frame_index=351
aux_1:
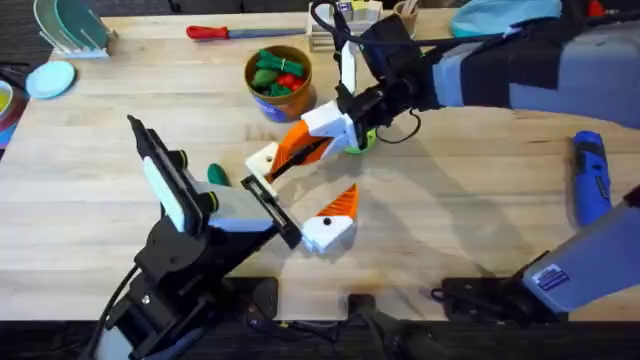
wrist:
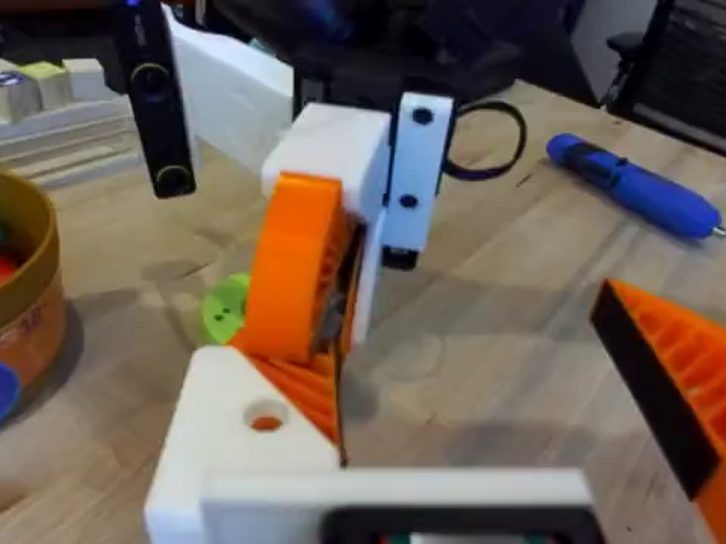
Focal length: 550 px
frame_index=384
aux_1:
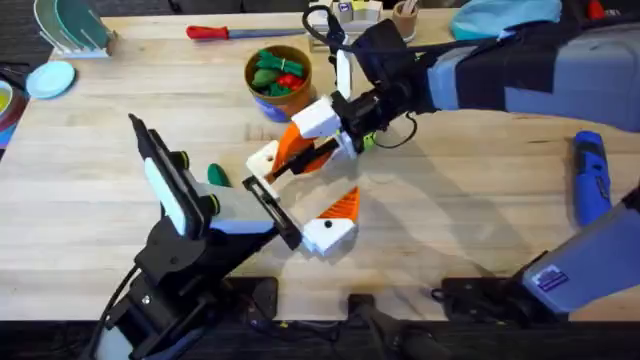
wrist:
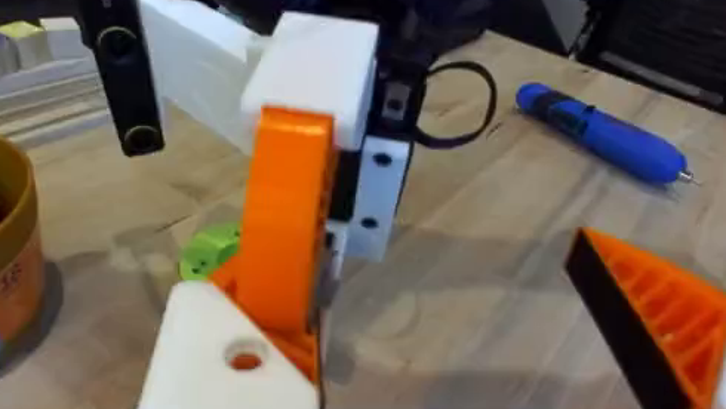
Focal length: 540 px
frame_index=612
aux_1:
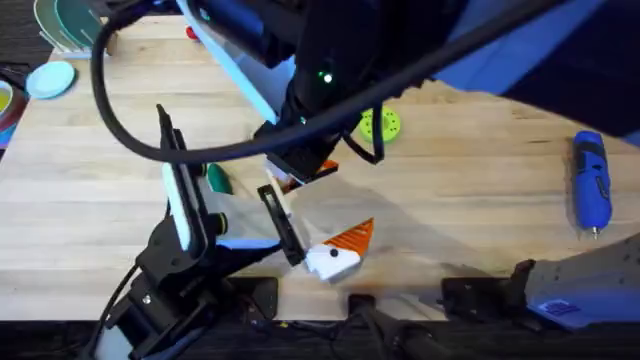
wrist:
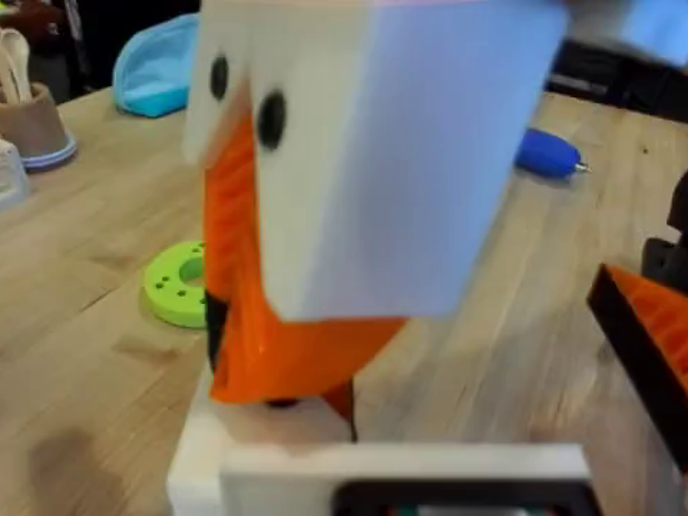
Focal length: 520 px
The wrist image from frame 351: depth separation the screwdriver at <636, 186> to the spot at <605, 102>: 122.6 centimeters
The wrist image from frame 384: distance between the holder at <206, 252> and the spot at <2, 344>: 13.5 centimeters
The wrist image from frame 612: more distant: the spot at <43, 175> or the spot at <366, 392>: the spot at <43, 175>
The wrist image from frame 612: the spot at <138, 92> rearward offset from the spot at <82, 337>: 27.3 centimeters
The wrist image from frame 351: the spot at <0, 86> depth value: 43.6 centimeters
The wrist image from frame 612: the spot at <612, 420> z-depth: 34.8 centimeters
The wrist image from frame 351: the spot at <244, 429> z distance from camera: 10.6 centimeters
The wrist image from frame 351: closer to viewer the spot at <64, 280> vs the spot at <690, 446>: the spot at <690, 446>
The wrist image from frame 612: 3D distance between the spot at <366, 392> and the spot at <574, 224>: 32.0 centimeters
